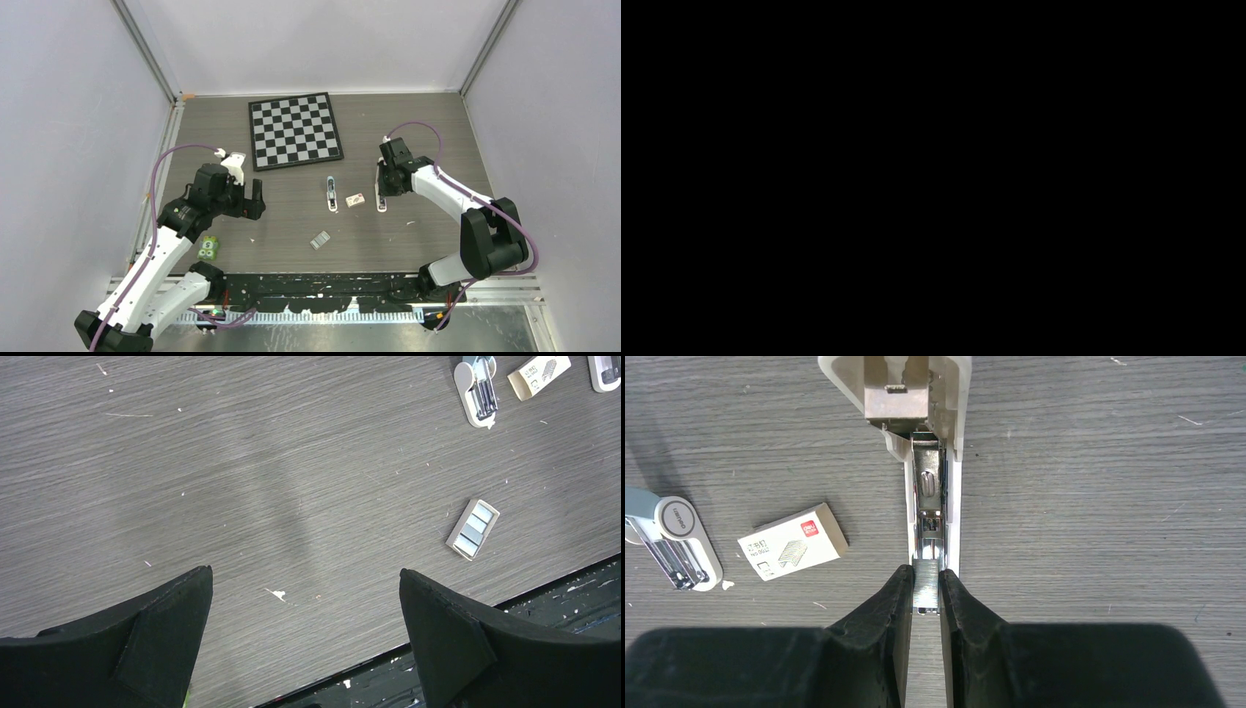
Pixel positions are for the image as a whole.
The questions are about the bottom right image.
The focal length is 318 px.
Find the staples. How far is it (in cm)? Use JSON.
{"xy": [927, 592], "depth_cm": 15.0}
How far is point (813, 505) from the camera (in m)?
0.19
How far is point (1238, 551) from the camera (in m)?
0.18
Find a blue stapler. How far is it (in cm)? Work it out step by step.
Position in the image: (672, 543)
Edge pixels: (652, 555), (695, 509)
Apparent size = √((695 - 652)² + (555 - 509)²) = 63 px
Actual size ≈ 3.6 cm
Distance = focal length × actual size / apparent size = 318 × 3.6 / 63 = 18.2 cm
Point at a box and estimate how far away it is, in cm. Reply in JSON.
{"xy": [792, 542], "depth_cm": 17.8}
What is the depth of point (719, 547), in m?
0.20
